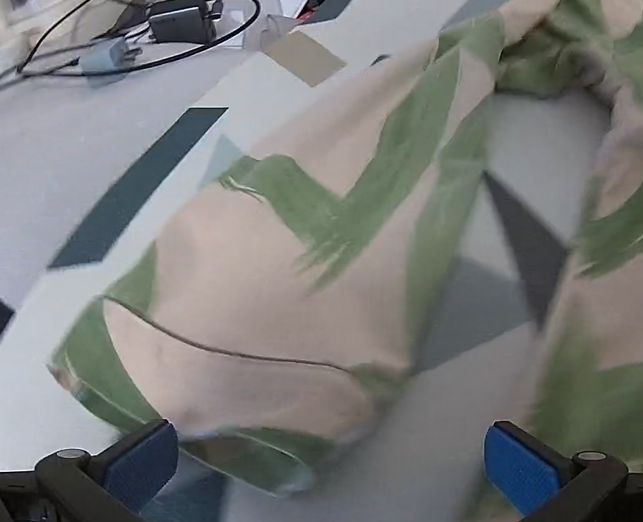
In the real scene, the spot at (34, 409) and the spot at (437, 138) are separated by 227 mm, point to point.
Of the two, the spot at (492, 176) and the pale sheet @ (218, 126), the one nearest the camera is the spot at (492, 176).
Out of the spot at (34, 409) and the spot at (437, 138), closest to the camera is the spot at (34, 409).
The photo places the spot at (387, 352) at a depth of 181 mm.
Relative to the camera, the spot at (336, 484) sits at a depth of 166 mm.
